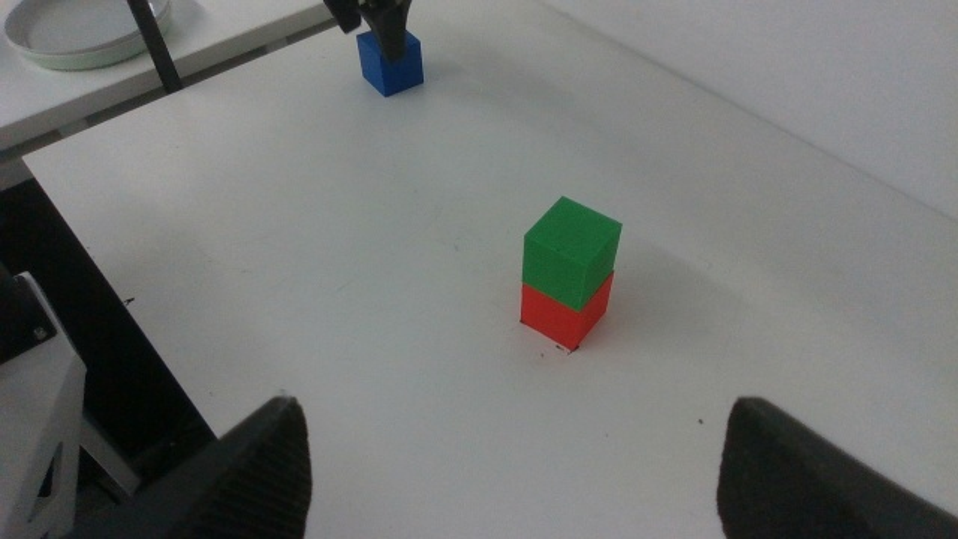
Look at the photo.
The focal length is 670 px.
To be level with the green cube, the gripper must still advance 34.2 cm.
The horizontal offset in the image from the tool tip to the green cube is 5.9 cm right.
